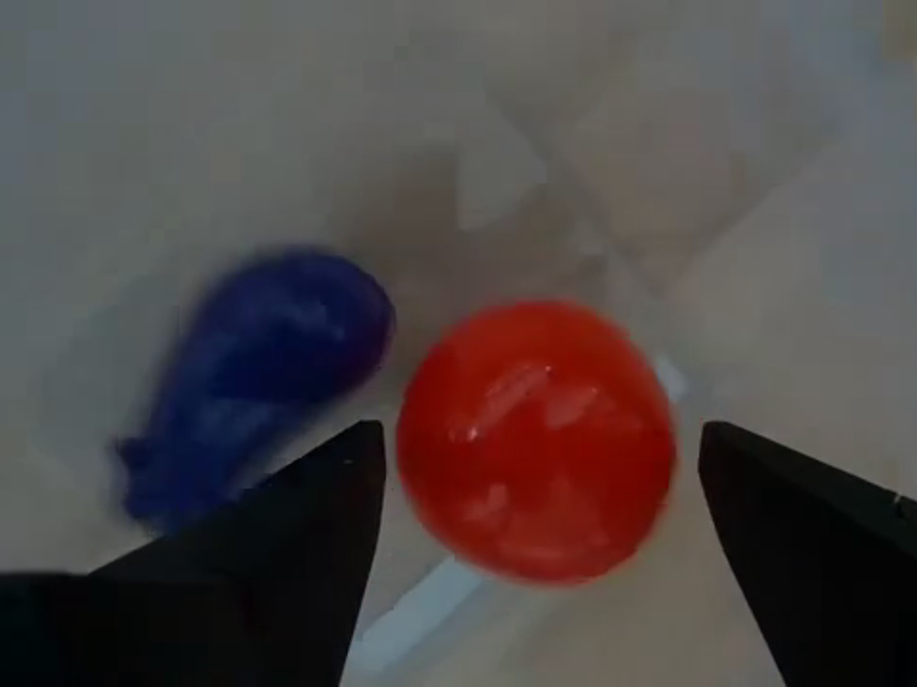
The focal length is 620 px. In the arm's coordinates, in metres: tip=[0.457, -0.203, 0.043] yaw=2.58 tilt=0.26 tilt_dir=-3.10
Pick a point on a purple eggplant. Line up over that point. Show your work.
Purple eggplant: at (258, 390)
Spot straight below the gripper: (546, 458)
Gap right in the picture ≈ -0.050 m
Gap up in the picture ≈ 0.012 m
Picture right, in the arm's axes = (cos(yaw), sin(yaw)) = (cos(2.58), sin(2.58)) = (-0.846, 0.533)
Picture up, in the arm's axes = (-sin(yaw), cos(yaw)) = (-0.533, -0.846)
Move = gap right × picture right + gap up × picture up = -0.050 × (-0.846, 0.533) + 0.012 × (-0.533, -0.846) = (0.036, -0.037) m
Target = tip + move = (0.457, -0.203) + (0.036, -0.037) = (0.493, -0.240) m
Length of the move = √(0.036² + (-0.037)²) = 0.052 m
Lined up already (within 0.02 m)? 0.052 ≥ 0.02, so no
